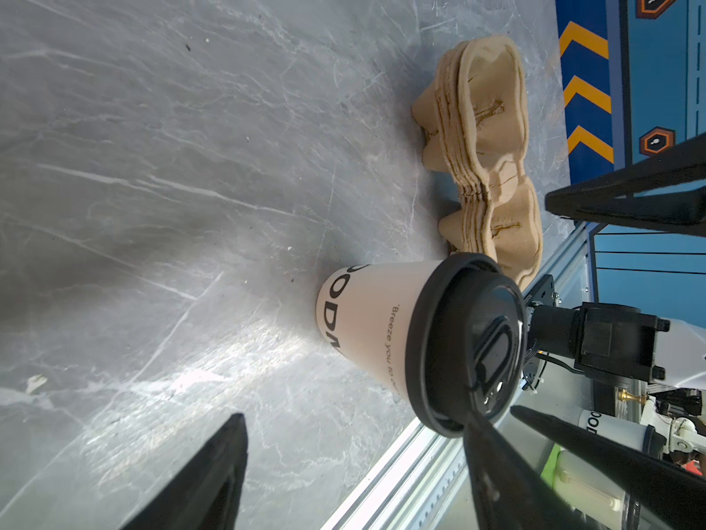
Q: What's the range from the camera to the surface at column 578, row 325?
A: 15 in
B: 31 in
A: A
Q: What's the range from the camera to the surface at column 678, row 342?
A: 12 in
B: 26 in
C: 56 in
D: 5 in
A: A
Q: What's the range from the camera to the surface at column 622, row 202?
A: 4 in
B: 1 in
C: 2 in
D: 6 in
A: D
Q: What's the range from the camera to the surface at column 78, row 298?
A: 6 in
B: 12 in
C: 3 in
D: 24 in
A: A
